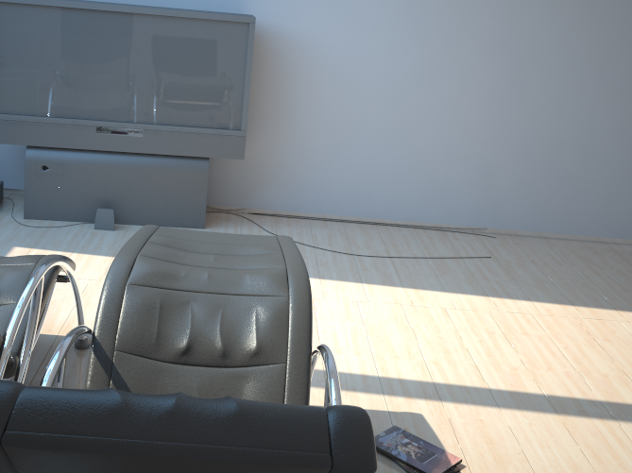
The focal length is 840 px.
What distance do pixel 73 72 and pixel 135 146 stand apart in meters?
0.63

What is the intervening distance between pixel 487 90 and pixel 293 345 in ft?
12.5

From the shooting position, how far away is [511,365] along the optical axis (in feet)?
13.6

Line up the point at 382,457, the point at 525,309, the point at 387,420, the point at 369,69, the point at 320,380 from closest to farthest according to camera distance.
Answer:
the point at 382,457 → the point at 387,420 → the point at 320,380 → the point at 525,309 → the point at 369,69

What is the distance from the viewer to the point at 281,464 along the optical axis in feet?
4.86

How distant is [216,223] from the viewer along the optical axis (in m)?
5.89

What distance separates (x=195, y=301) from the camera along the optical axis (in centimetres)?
284

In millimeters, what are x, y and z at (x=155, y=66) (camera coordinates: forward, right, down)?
(5401, -1050, -1112)

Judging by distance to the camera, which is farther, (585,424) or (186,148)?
(186,148)

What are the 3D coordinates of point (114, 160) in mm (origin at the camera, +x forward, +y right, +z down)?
(5520, -1343, -504)

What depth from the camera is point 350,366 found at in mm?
3936

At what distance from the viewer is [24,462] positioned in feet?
4.95

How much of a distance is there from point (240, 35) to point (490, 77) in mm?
1848

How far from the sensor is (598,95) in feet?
20.0

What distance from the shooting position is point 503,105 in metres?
6.08

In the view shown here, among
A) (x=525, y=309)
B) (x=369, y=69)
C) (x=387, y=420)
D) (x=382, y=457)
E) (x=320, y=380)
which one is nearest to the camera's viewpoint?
(x=382, y=457)

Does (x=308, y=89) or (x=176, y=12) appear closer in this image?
(x=176, y=12)

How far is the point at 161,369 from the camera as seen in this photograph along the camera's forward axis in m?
2.66

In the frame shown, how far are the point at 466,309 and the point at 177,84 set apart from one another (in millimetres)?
2352

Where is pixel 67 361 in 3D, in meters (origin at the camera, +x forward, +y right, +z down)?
(3.68, -1.10, 0.55)

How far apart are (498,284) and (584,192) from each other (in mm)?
1495

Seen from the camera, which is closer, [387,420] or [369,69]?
[387,420]

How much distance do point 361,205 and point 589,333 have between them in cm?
210
